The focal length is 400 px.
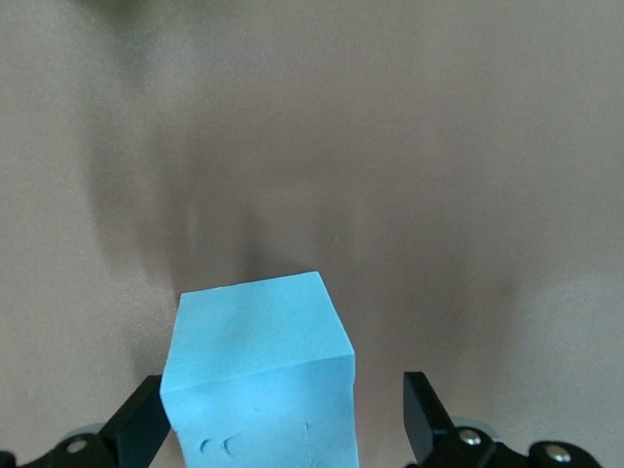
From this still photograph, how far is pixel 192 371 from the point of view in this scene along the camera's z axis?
0.384 ft

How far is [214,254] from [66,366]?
8.1cm

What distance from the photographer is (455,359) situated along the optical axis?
0.20 meters

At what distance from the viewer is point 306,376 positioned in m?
0.12

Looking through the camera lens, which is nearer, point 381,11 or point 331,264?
point 381,11

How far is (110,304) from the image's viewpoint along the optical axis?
0.16m

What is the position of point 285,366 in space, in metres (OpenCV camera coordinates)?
(-0.008, 0.038, 0.115)

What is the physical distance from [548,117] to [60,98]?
188 millimetres

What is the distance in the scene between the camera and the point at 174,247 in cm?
15.8

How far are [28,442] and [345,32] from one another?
220 mm

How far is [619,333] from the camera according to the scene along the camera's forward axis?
22.0cm

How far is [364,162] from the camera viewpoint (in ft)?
0.52

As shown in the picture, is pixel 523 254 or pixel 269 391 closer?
pixel 269 391

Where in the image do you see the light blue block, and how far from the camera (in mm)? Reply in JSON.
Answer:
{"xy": [259, 347], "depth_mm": 125}

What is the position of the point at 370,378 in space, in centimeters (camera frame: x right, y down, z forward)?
(2.9, 7.2, 19.9)

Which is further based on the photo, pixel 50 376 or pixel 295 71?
pixel 50 376

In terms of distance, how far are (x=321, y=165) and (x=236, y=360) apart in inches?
3.12

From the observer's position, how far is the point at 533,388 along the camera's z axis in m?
0.22
